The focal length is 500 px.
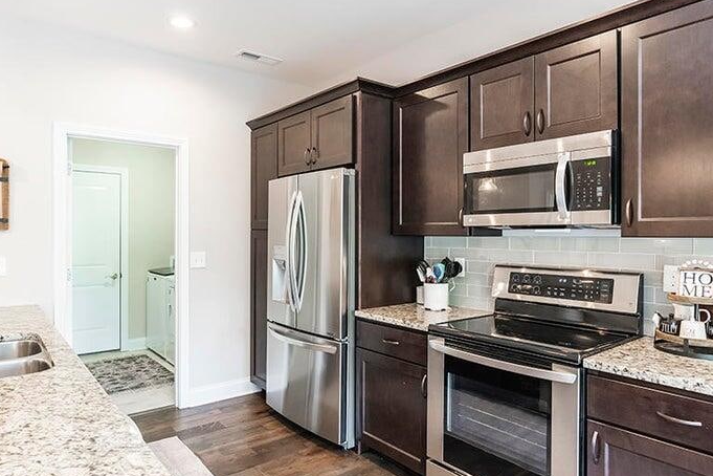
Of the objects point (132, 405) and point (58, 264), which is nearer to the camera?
point (58, 264)

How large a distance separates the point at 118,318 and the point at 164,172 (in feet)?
5.52

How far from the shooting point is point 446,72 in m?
2.80

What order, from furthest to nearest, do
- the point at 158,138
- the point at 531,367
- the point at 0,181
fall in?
the point at 158,138 → the point at 0,181 → the point at 531,367

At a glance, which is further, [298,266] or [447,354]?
[298,266]

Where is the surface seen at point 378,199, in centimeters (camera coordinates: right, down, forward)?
(14, -24, 313)

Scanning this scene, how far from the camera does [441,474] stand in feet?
8.03

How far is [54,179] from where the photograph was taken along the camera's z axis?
3145 millimetres

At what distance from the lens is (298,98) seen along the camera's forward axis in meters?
4.43

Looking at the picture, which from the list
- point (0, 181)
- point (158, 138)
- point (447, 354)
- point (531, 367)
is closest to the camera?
point (531, 367)

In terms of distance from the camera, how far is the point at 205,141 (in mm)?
3832

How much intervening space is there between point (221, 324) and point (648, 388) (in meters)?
3.03

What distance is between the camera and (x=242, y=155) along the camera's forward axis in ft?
13.3

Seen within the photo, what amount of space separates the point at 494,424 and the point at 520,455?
0.53 feet

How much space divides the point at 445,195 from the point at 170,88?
2222 millimetres

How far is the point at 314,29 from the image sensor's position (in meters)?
3.25

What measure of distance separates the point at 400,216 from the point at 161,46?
2090 millimetres

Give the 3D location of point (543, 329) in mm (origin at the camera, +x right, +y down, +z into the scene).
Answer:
(905, 440, 2458)

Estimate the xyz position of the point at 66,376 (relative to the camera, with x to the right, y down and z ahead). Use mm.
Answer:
(-920, 438, 1580)

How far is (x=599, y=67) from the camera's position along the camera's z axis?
2160 millimetres

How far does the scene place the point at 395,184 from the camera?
10.4ft

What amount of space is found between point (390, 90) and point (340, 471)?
229 cm

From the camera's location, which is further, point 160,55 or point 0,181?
point 160,55
